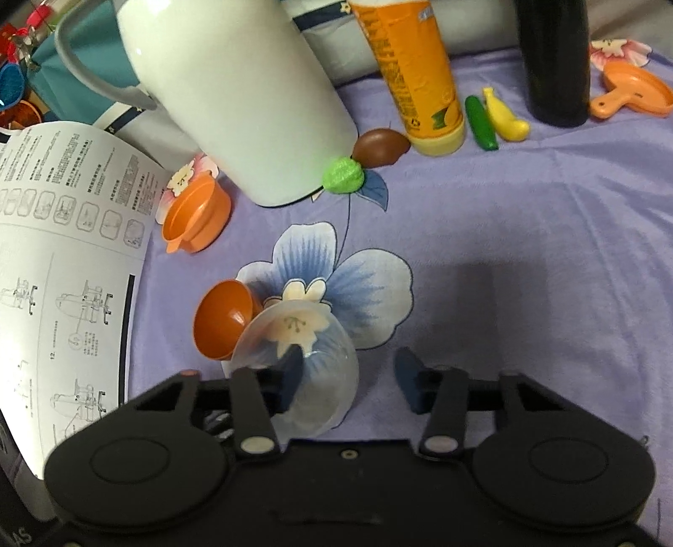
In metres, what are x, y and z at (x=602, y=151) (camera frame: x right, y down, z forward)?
(0.210, -0.104, 0.177)

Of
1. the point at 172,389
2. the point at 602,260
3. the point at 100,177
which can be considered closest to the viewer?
the point at 172,389

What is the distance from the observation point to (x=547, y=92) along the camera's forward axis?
0.19m

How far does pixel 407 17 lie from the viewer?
0.14 m

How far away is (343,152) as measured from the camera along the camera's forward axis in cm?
28.1

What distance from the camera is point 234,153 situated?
249mm

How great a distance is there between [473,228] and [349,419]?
0.509 ft

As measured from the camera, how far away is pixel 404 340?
0.20m

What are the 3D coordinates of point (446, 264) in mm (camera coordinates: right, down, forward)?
(67, -9, 205)

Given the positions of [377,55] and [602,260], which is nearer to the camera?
[602,260]

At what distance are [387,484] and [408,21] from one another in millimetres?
222

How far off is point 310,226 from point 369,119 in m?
0.14

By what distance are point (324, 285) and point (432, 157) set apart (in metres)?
0.14

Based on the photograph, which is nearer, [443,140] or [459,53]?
[443,140]

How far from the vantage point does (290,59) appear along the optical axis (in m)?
0.20

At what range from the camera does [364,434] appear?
0.18m

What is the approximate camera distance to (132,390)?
0.946 feet

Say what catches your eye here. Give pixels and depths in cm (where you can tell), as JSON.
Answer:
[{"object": "clear bowl", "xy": [303, 370]}, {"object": "dark orange bowl", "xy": [225, 320], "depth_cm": 24.7}, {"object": "orange scoop", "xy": [635, 93]}]
